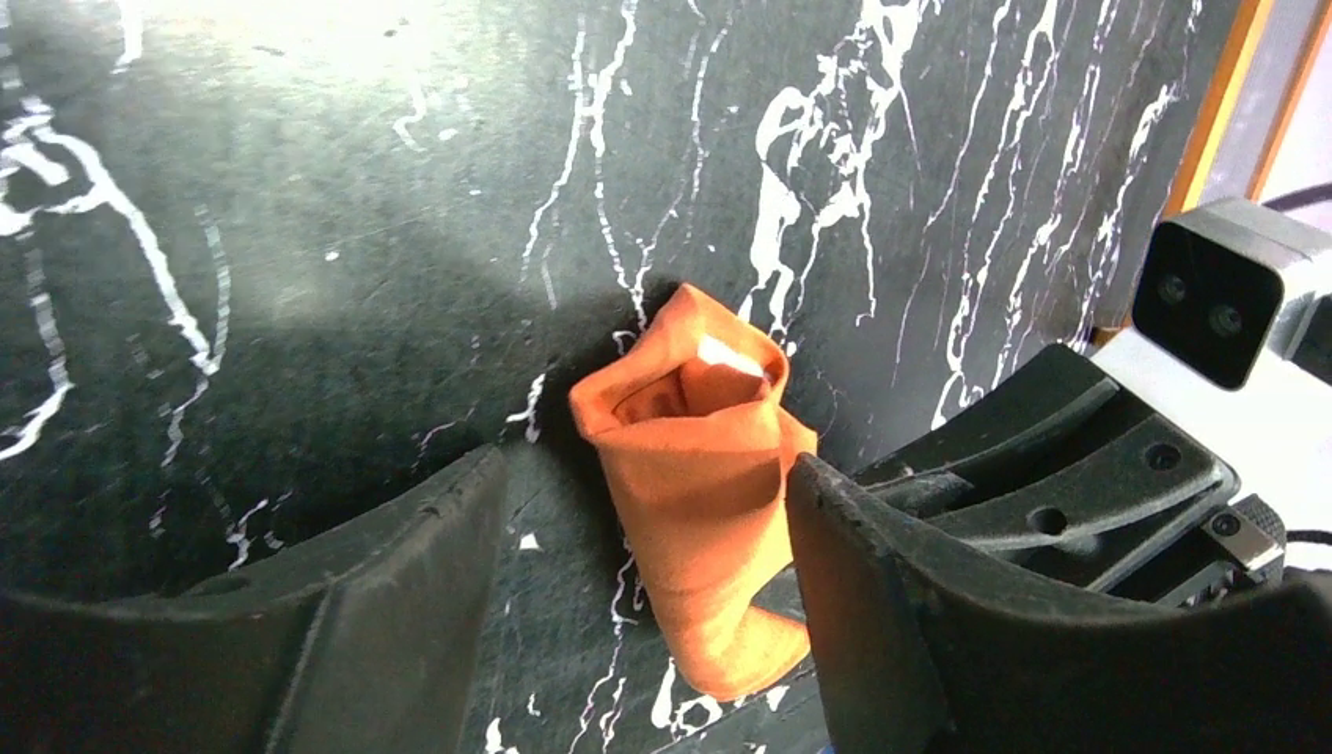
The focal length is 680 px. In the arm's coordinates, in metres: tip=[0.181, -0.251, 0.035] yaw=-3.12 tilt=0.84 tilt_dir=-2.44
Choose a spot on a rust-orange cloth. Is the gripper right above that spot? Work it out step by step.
Rust-orange cloth: pixel (687, 424)
Where the gripper would land: (642, 464)
Gap right in the picture ~ 0.006 m
Gap up in the picture ~ 0.010 m
Picture right, in the arm's axes = (cos(yaw), sin(yaw)) = (cos(-3.12), sin(-3.12)) = (-1.000, -0.022)
Picture up, in the arm's axes = (-sin(yaw), cos(yaw)) = (0.022, -1.000)
Move = gap right * picture right + gap up * picture up = 0.006 * (-1.000, -0.022) + 0.010 * (0.022, -1.000) = (-0.006, -0.010) m
Target = tip + move = (0.181, -0.251) + (-0.006, -0.010) = (0.175, -0.261) m
Length of the move = sqrt((-0.006)**2 + (-0.010)**2) = 0.012 m
Lined up (within 0.02 m)? 0.012 < 0.02, so yes
